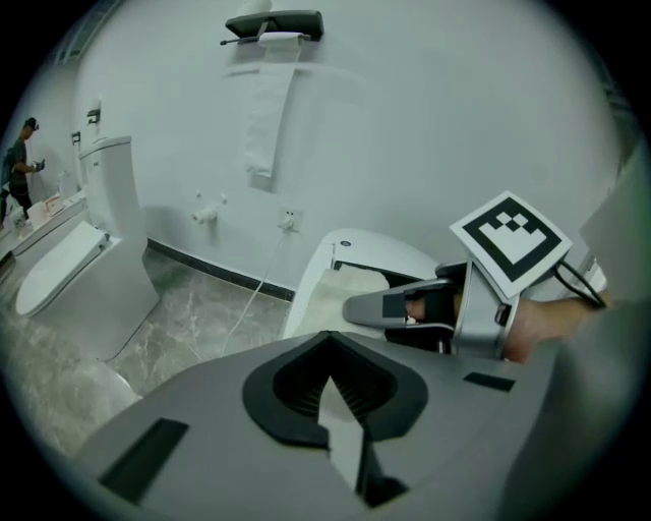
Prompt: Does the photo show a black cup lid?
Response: Nope

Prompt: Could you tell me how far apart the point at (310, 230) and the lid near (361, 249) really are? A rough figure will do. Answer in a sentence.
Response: The actual distance between the point at (310, 230) and the lid near (361, 249) is close to 0.29 m.

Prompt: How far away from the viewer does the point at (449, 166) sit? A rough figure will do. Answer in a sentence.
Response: The point at (449, 166) lies at roughly 0.36 m from the camera.

